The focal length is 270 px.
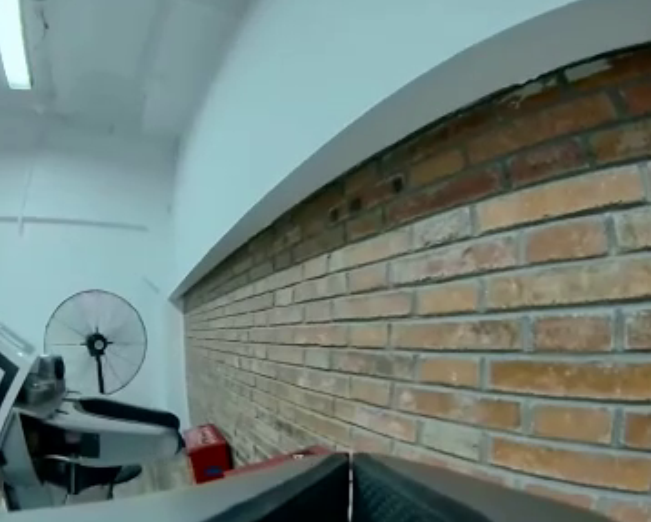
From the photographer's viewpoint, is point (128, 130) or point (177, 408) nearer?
point (177, 408)

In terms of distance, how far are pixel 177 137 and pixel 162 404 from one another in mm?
2635

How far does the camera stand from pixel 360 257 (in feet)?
1.89

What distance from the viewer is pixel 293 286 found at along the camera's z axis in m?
0.79

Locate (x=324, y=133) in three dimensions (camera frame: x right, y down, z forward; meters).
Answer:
(-0.004, -0.230, 0.489)

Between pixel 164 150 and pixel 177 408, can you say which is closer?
pixel 177 408

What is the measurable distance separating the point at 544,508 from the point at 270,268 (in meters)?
0.92

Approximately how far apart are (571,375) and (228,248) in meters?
1.10

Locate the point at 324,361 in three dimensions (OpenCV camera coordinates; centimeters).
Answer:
(-0.5, 23.9, 62.9)

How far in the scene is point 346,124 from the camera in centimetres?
43.9

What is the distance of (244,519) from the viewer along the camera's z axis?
5.2 cm

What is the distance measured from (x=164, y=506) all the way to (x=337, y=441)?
0.61 metres

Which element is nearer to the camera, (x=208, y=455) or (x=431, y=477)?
(x=431, y=477)

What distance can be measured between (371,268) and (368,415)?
0.992 feet

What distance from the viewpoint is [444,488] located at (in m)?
0.06

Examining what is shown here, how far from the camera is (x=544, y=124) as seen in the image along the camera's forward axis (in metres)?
0.31

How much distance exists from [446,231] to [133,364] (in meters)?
2.38

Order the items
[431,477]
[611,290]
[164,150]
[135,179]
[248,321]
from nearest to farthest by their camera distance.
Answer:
[431,477] → [611,290] → [248,321] → [135,179] → [164,150]

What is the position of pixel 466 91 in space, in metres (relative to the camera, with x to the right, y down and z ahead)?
(0.190, -0.248, 0.342)

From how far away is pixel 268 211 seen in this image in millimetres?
767

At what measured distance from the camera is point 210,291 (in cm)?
158.2

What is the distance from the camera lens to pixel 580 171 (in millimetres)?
265

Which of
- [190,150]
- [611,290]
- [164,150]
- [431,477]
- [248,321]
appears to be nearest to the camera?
[431,477]
